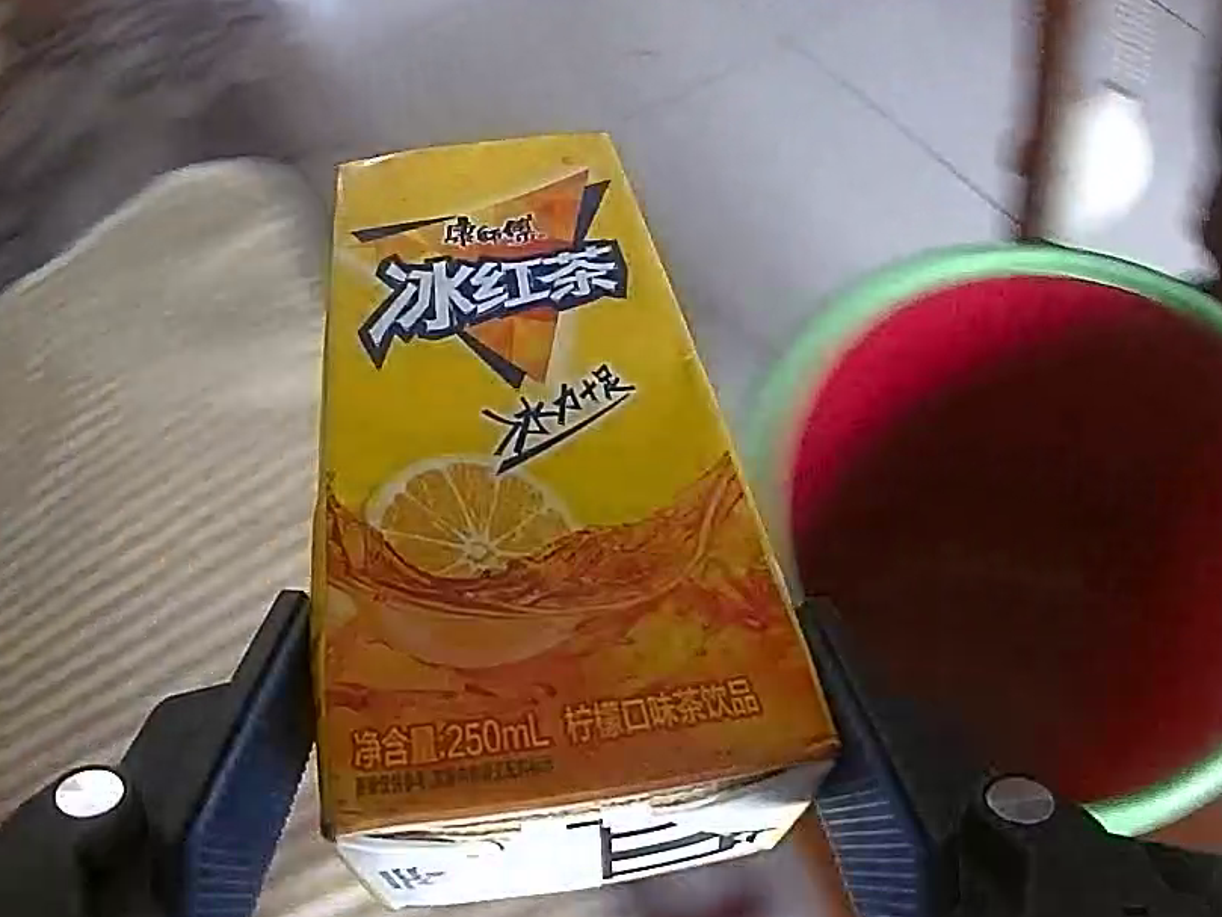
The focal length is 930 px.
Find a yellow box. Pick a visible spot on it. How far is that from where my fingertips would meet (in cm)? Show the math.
Where the fingertips would meet: pixel (561, 642), depth ≈ 12.9 cm
Yellow box: pixel (564, 666), depth ≈ 9.7 cm
Ahead = object depth − fingertip depth = 9.7 − 12.9 = -3.2 cm
Right of the fingertips ≈ 0.0 cm
Down from the fingertips ≈ -0.6 cm
Total distance = √(ahead² + right² + down²) = √((-3.2)² + 0.0² + (-0.6)²) = 3.3 cm
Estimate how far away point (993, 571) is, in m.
0.478
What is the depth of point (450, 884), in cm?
9.8
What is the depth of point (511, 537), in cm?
11.0
